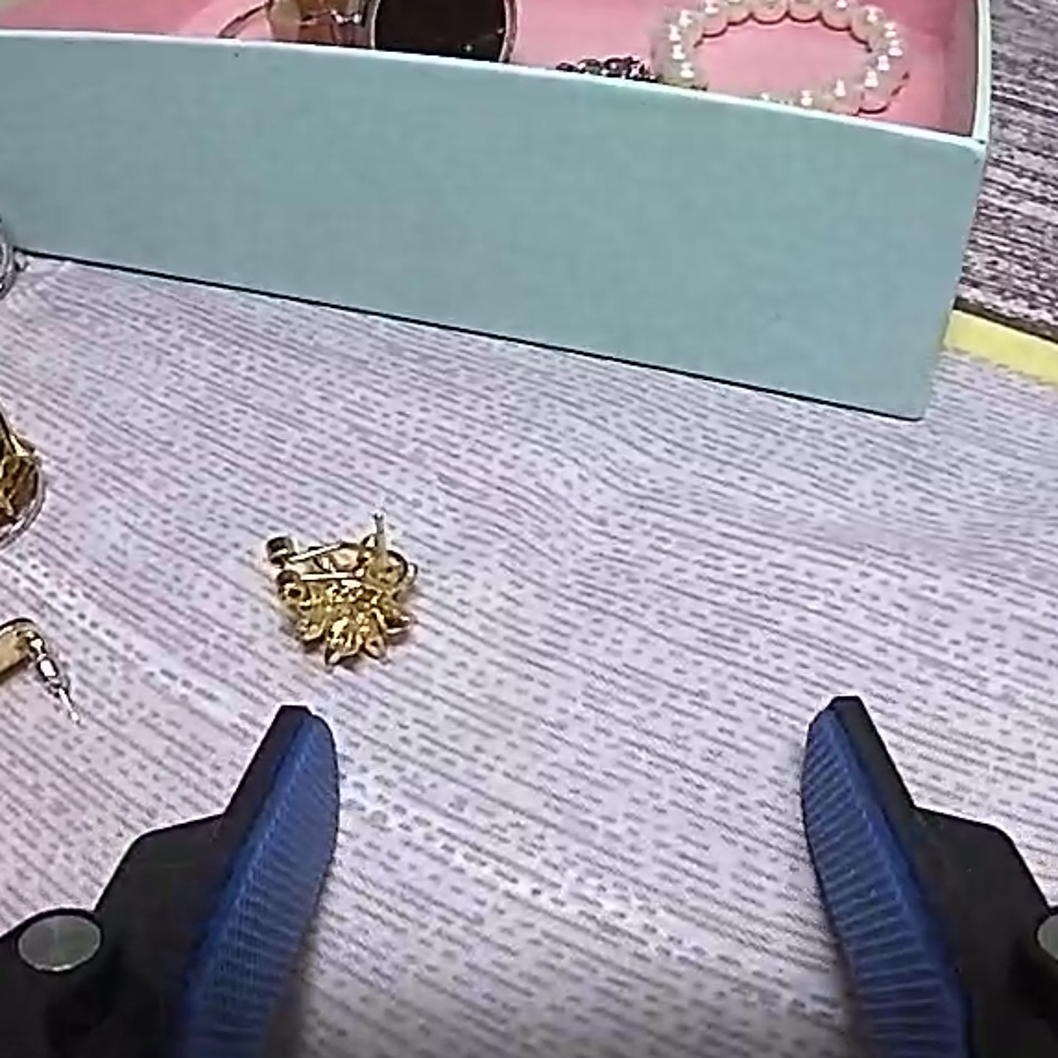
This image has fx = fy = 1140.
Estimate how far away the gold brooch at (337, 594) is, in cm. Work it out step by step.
True span ≈ 1.8 cm
Endpoints: (281, 607), (416, 577)
Apparent span = √((416 - 281)² + (607 - 577)²) = 138 px
Depth = focal length × true span / apparent span = 1140 × 1.8 / 138 = 14.9 cm
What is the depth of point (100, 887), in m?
0.114
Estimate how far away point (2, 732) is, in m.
0.128
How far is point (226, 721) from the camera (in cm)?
13.1
